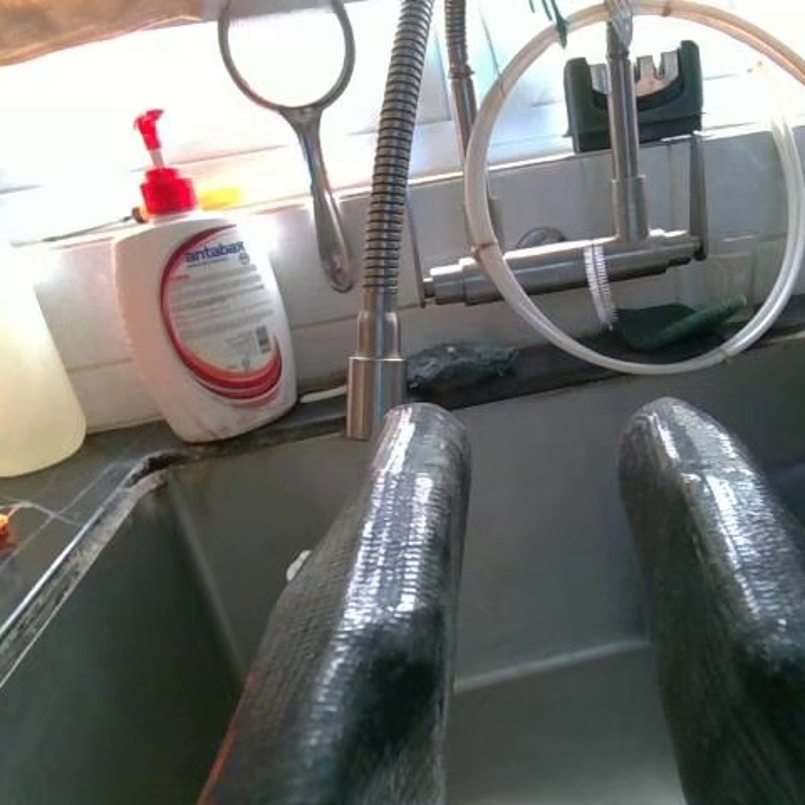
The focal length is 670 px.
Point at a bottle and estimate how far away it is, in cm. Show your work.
Position in the image: (207, 326)
Opposite edges: (146, 114), (237, 433)
Size in pixels = √((237 − 146)² + (433 − 114)²) = 332 px
Real size ≈ 19.3 cm
Depth = focal length × real size / size in pixels = 670 × 19.3 / 332 = 38.9 cm
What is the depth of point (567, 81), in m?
0.442
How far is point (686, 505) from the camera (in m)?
0.073
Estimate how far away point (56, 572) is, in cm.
30.4
